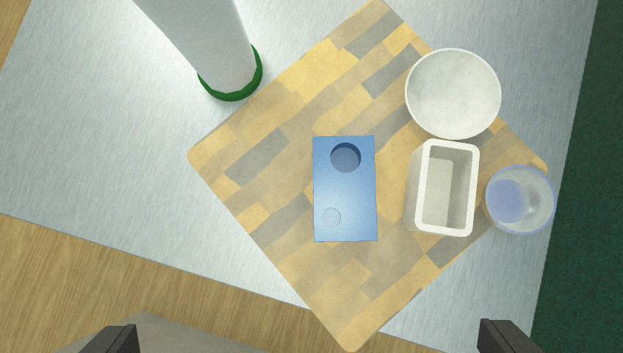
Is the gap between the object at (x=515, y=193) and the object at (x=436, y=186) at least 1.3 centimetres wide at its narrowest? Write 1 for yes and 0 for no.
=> 1
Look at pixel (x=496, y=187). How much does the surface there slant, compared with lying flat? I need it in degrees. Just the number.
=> 1
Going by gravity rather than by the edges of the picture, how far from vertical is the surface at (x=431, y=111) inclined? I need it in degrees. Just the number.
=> 90
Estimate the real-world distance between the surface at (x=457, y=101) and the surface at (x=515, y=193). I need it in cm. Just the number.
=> 14.5
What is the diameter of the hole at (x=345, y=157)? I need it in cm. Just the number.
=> 3.8
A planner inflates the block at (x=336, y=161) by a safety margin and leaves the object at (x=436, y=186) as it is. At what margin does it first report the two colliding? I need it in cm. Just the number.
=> 4.1
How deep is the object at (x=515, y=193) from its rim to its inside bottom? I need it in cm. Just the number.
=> 3.1
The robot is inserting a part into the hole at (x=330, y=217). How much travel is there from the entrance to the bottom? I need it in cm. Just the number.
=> 0.6
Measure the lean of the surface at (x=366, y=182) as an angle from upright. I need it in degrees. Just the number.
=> 90
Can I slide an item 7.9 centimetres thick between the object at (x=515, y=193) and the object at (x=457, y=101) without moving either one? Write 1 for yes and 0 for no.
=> 0
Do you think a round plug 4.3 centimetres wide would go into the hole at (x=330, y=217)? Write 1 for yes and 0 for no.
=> 0
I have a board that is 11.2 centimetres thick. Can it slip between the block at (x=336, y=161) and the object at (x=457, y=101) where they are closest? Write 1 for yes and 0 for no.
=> 0
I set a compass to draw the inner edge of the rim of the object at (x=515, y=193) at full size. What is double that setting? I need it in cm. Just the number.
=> 8.0
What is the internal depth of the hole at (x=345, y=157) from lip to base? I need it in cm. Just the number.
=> 2.7
